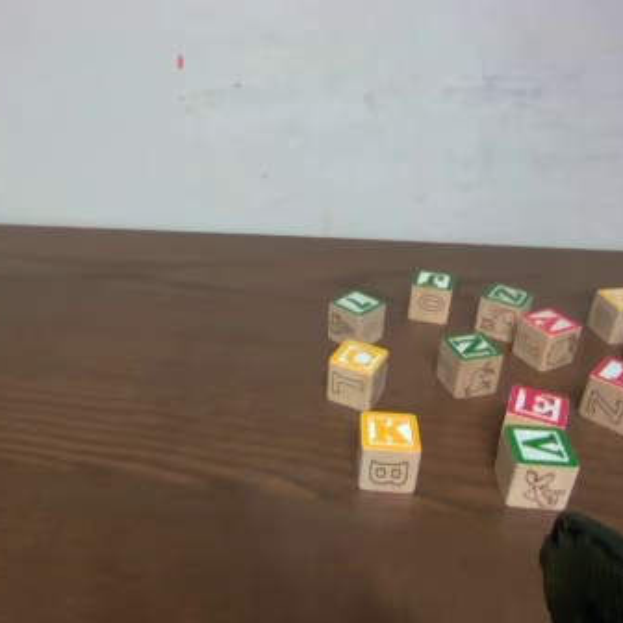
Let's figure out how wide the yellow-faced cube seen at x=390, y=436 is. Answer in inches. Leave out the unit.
1.2
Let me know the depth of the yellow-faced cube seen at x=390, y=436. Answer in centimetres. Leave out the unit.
31.3
